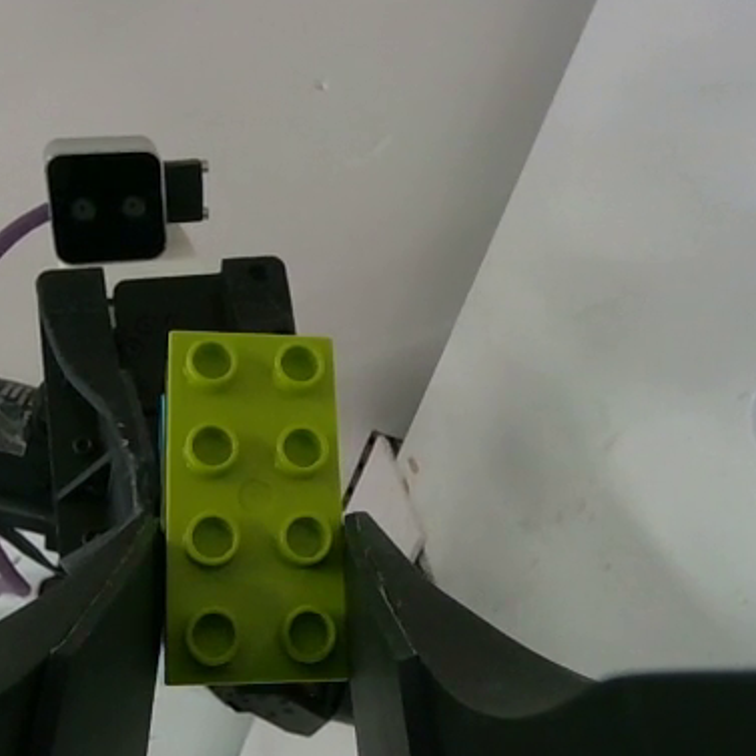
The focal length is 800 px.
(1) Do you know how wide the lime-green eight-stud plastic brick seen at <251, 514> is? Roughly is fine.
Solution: Somewhere near 0.03 meters.
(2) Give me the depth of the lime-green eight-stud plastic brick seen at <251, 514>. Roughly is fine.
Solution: The depth is 0.14 meters.
